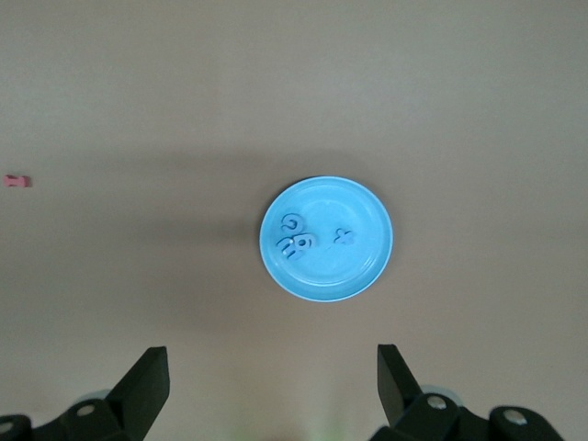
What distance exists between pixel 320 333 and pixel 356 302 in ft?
0.27

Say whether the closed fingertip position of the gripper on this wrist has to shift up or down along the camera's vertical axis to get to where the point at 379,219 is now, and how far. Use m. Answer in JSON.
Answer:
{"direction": "up", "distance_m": 0.064}

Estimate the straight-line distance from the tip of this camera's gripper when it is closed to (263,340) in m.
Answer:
0.47

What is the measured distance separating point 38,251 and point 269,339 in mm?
401

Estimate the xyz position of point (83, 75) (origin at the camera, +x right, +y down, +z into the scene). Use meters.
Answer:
(-0.299, -0.205, 0.494)

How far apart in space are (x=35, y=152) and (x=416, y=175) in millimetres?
566

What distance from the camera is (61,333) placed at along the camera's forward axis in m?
0.60

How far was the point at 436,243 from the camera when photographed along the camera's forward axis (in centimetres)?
55.3

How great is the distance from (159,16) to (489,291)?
0.64 metres

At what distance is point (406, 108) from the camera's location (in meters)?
0.50

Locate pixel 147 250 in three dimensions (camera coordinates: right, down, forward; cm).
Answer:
(-23.6, 4.5, 56.2)

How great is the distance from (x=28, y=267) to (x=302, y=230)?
1.476 feet

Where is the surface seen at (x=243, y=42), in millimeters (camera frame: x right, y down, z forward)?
(-72, -243, 480)

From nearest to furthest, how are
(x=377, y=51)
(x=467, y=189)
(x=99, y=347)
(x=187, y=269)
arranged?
1. (x=377, y=51)
2. (x=467, y=189)
3. (x=187, y=269)
4. (x=99, y=347)

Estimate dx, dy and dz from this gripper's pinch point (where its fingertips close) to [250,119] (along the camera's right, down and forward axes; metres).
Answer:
(-0.054, -0.206, 0.344)

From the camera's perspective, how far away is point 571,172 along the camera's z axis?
52.1 cm

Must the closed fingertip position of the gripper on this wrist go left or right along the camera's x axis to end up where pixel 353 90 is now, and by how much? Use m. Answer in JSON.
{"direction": "right", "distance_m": 0.091}

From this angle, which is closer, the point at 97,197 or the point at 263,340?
the point at 97,197

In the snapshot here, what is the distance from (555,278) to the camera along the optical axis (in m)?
0.57

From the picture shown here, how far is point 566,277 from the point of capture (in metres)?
0.57

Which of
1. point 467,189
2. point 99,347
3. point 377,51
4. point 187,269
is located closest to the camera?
point 377,51

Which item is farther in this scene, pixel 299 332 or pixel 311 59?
pixel 299 332

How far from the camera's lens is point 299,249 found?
0.55 m

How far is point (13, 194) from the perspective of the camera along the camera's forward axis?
21.23 inches

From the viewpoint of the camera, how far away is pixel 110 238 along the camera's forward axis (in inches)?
21.94

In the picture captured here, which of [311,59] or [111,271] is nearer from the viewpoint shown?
[311,59]

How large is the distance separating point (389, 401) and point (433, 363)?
0.55 m
